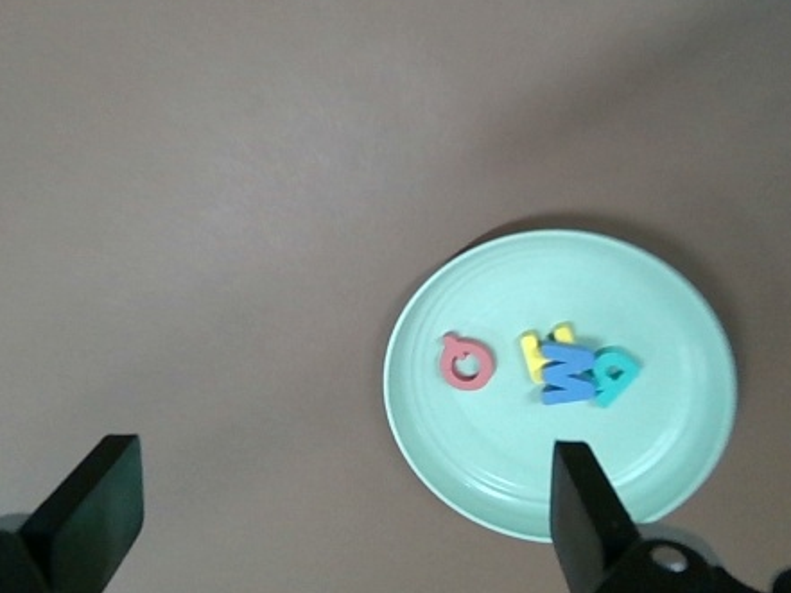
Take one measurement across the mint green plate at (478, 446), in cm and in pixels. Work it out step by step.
Physical size ≈ 19.9 cm
Opposite edges: (387, 414), (729, 349)
Apparent size = √((729 − 387)² + (414 − 349)²) = 348 px
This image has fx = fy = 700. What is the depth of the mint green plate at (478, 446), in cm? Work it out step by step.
Distance = focal length × physical size ÷ apparent size = 700 × 19.9 ÷ 348 = 40.0 cm
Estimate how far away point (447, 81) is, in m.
0.40
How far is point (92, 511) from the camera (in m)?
0.12
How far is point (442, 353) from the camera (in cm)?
42.7
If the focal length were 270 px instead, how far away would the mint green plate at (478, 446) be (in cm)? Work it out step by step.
Distance = focal length × physical size ÷ apparent size = 270 × 19.9 ÷ 348 = 15.4 cm
